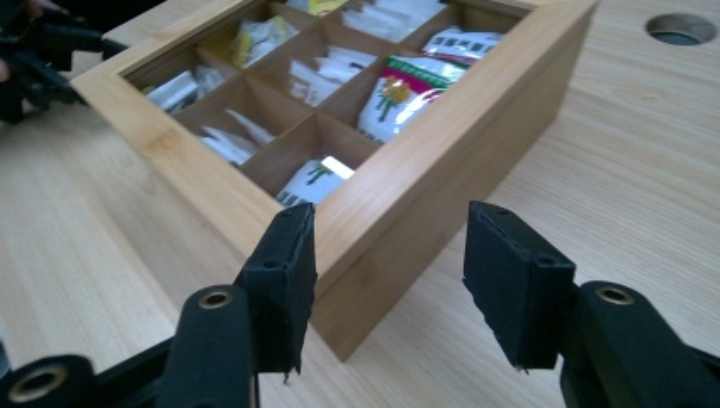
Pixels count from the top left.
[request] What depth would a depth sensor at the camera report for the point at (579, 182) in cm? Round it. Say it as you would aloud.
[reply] twenty-four centimetres
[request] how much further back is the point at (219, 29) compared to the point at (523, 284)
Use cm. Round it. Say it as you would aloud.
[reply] twenty centimetres
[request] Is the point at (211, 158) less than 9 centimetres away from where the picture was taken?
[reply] nope
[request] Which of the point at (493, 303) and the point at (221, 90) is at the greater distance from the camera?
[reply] the point at (221, 90)
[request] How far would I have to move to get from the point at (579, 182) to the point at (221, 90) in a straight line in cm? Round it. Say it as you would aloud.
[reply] twenty-three centimetres
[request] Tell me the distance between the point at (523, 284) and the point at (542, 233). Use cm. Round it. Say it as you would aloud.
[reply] seventeen centimetres
